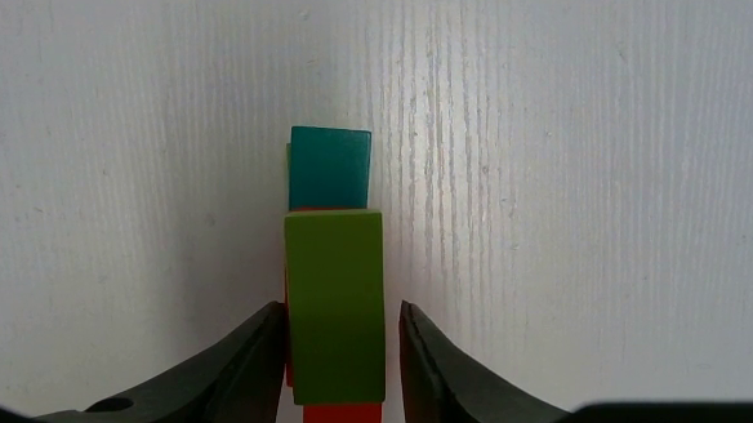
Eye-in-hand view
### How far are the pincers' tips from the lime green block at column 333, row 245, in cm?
Approximately 3.3 cm

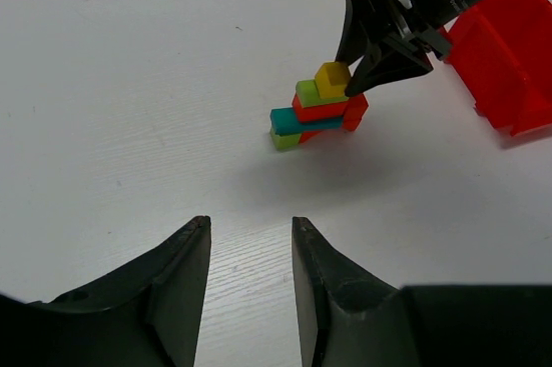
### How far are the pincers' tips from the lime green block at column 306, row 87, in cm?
Approximately 26.4 cm

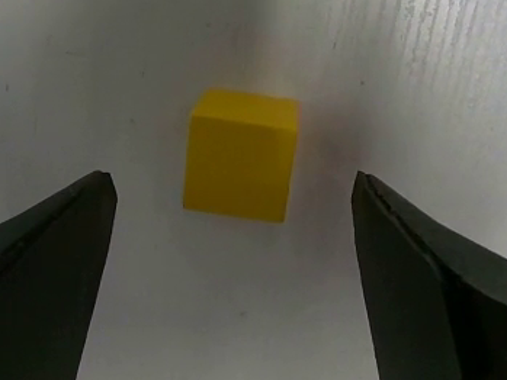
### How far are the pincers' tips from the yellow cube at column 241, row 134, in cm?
Approximately 2.3 cm

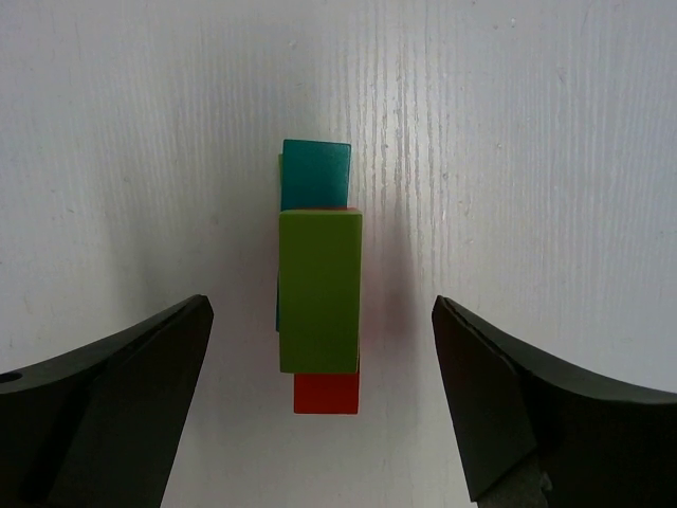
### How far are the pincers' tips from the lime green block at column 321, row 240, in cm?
Approximately 3.7 cm

